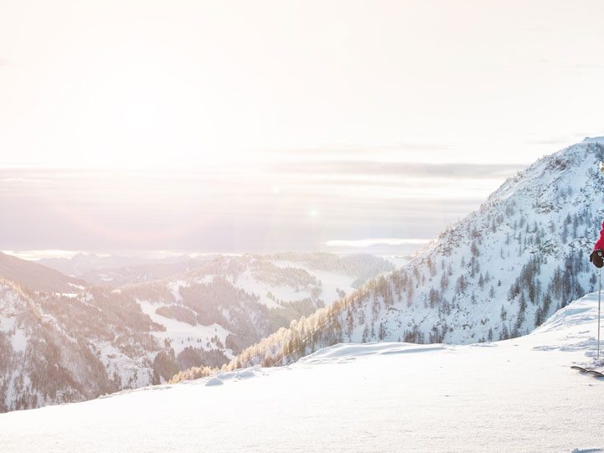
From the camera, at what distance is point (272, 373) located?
1228 cm

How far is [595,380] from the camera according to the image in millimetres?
8778

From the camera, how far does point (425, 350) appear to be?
13.7 m

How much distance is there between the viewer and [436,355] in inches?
503

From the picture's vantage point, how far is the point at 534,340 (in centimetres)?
1381

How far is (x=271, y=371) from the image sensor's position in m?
12.8

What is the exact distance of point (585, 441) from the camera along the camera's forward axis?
5499mm

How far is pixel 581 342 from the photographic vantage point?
41.2 feet
